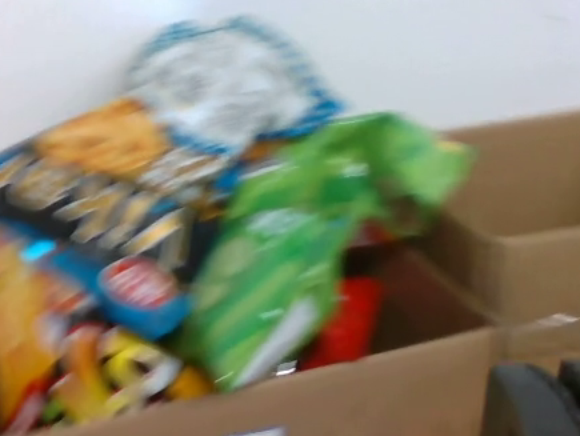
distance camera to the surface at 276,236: 0.43 metres
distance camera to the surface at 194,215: 0.44 metres
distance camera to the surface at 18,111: 0.55 metres
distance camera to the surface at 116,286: 0.43 metres
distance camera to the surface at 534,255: 0.51 metres
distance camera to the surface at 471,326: 0.51 metres
